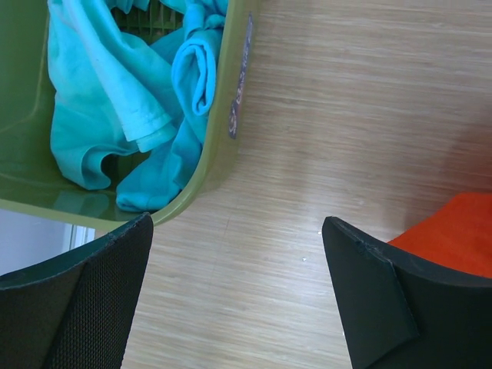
left or right: the olive-green bin seen at (34, 188) position relative to gripper in the image?
Answer: left
Tell me if the blue sticker seen at (233, 119) is up or down from the olive-green bin seen at (34, 188) in this photo.
Answer: up
As the image shows it, is the blue sticker seen at (233, 119) left or right of the olive-green bin seen at (34, 188)?
Answer: right
